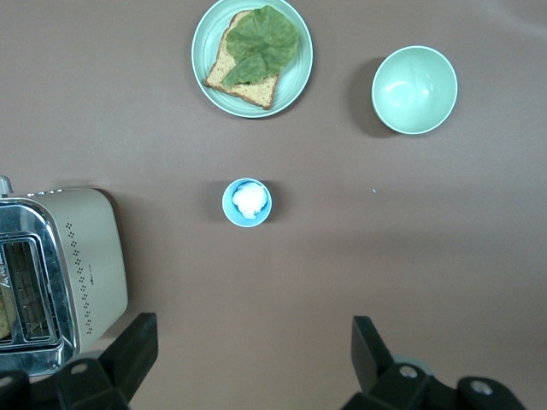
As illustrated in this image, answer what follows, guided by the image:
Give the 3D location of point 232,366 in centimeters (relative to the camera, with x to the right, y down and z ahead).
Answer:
(-8.7, 31.1, 64.9)

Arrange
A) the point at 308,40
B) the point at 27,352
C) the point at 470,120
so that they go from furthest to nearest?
1. the point at 470,120
2. the point at 308,40
3. the point at 27,352

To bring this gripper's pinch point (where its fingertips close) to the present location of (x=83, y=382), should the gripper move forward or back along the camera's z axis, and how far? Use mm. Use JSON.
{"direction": "back", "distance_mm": 65}

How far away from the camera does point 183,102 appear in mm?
575

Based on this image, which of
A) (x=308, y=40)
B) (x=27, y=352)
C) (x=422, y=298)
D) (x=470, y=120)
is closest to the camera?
(x=27, y=352)

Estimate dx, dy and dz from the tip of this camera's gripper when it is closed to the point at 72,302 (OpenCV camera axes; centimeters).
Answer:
(-26.8, 6.6, 28.4)

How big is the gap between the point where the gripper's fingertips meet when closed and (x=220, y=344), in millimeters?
528

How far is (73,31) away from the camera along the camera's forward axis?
21.96 inches

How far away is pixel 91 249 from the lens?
50.4 cm

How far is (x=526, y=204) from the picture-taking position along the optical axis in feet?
1.962

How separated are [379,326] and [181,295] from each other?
384 mm

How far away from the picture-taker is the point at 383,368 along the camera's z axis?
0.369 feet

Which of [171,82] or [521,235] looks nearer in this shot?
[171,82]

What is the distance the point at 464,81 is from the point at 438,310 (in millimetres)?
419

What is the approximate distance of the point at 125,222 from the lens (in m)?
0.607

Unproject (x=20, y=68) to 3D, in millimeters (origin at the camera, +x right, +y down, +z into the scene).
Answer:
(-442, -241, 567)

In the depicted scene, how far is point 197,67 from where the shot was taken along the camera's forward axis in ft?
1.789

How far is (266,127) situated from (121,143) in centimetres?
25.8

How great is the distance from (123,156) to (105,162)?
0.035 m

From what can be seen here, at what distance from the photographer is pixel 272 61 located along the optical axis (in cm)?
53.5

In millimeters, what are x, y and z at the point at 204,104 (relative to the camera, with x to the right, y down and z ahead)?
(-125, -181, 575)

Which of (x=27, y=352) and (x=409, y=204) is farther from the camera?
(x=409, y=204)

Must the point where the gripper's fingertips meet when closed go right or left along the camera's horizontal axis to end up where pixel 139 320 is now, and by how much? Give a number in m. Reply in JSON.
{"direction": "left", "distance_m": 0.047}

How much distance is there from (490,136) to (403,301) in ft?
1.103

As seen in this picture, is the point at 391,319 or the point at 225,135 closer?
the point at 225,135

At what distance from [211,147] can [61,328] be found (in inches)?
13.96

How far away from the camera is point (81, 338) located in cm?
46.7
